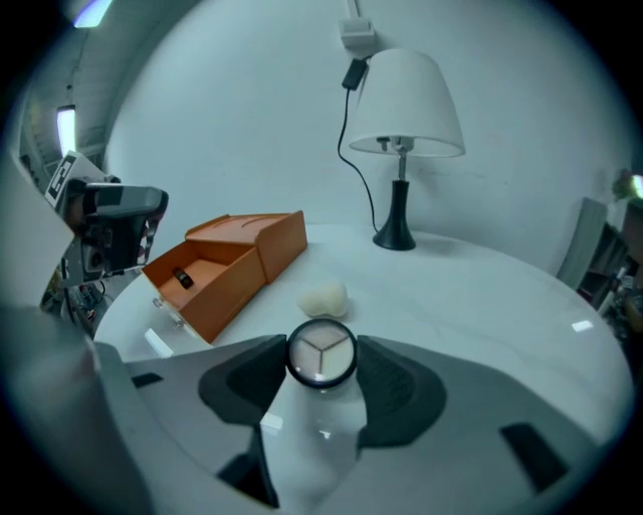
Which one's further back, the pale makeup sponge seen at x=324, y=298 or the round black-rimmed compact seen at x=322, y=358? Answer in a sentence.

In terms of distance to the camera, between the pale makeup sponge seen at x=324, y=298 and the round black-rimmed compact seen at x=322, y=358 the larger belongs to the pale makeup sponge.

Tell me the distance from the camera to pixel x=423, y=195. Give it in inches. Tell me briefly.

The range from the camera to pixel x=423, y=195 is 14.1in.

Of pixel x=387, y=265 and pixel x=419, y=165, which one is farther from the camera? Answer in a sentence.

As for pixel x=419, y=165 and pixel x=387, y=265, the farther away is pixel x=419, y=165.

